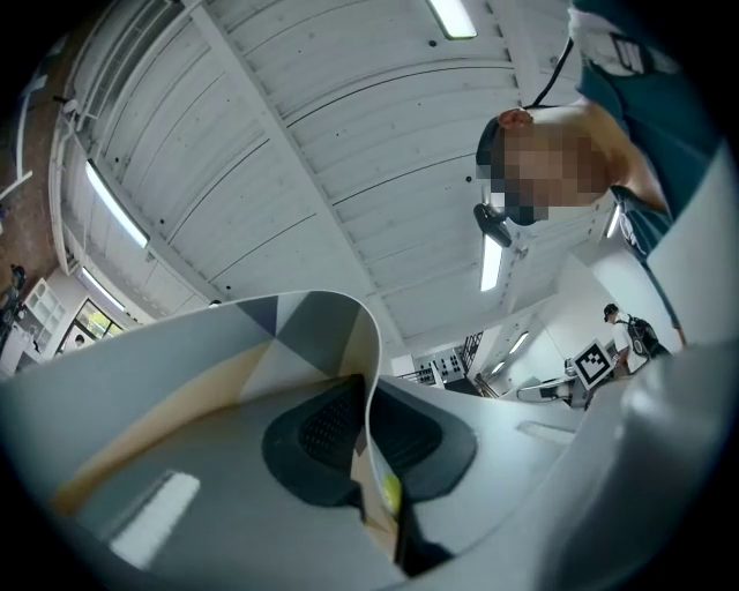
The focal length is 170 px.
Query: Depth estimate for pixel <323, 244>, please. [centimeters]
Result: 169.1 cm.
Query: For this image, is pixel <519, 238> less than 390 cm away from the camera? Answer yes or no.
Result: Yes.
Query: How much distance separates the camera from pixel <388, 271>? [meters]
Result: 2.011 m.
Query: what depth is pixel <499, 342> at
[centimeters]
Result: 392.3 cm.
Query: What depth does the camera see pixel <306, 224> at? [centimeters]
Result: 152.2 cm.
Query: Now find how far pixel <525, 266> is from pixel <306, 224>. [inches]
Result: 110.4 in.
